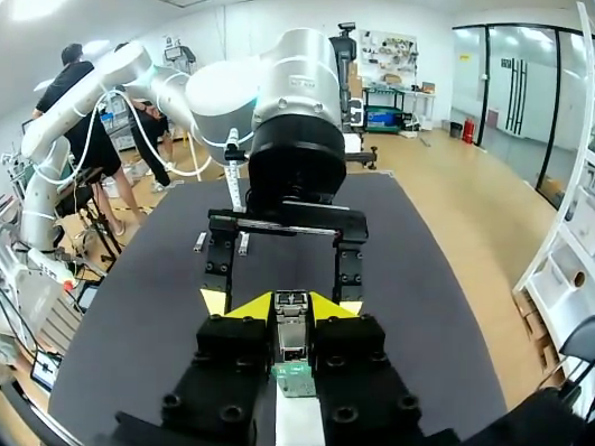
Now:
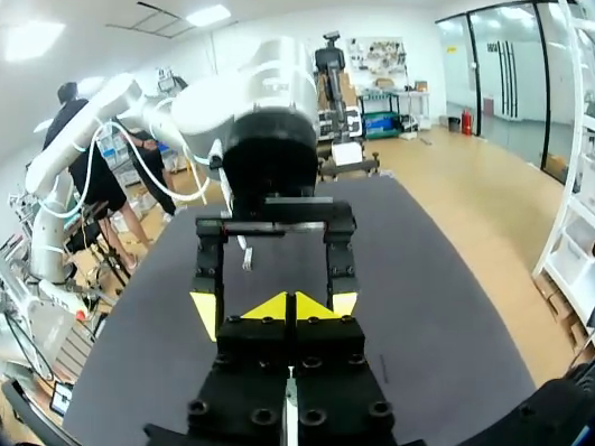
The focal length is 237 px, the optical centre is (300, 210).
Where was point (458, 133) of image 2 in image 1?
[459, 140]
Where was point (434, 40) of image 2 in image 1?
[448, 45]
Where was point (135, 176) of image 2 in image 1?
[130, 142]
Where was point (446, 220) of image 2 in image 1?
[436, 223]
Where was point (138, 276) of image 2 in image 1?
[131, 251]
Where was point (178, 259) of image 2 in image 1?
[173, 237]
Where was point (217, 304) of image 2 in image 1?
[226, 301]
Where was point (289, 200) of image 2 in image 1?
[307, 204]
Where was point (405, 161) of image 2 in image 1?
[402, 160]
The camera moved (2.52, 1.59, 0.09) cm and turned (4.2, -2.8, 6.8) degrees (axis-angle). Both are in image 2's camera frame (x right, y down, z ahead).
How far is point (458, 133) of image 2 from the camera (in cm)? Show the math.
In image 1: (459, 140)
Lens distortion: too large to triangulate
Depth by eye: about 327.0 cm
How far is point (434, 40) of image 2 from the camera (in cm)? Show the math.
In image 1: (448, 45)
Lens distortion: too large to triangulate
Depth by eye: about 297.3 cm
